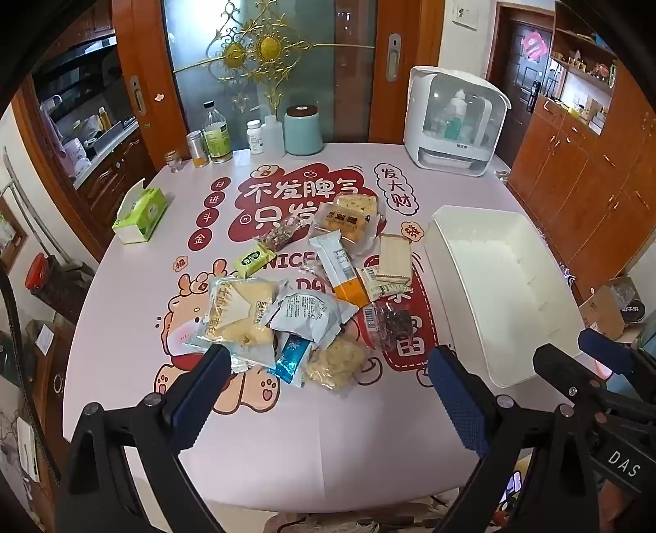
Relative to the camera, is the surface at (404, 272) nearer than the surface at (134, 181)? Return a boolean.
=> True
Say the depth of the surface at (476, 131).
=> Roughly 500 mm.
For this photo, is the surface at (206, 197) or the surface at (267, 397) closer to the camera?
=> The surface at (267, 397) is closest.
